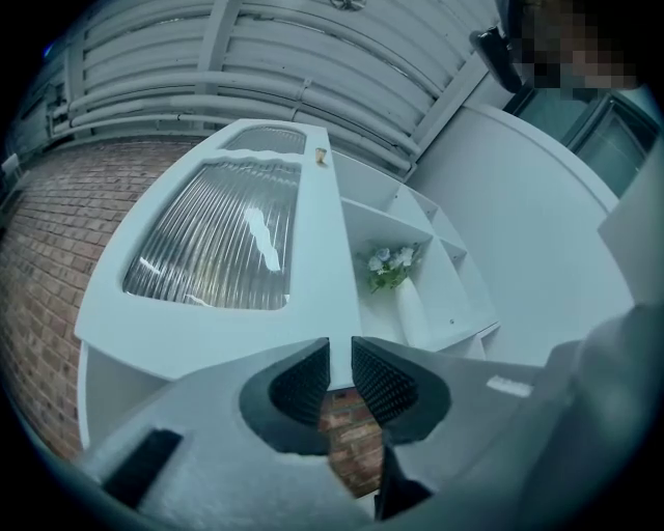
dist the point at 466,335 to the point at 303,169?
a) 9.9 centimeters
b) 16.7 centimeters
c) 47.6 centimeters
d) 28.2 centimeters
c)
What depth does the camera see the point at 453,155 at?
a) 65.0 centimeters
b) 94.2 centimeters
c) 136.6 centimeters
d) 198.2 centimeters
b)
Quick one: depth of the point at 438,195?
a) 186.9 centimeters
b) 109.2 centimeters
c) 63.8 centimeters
b)
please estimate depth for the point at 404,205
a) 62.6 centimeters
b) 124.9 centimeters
a)
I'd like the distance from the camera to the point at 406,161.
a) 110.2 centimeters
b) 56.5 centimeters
a)
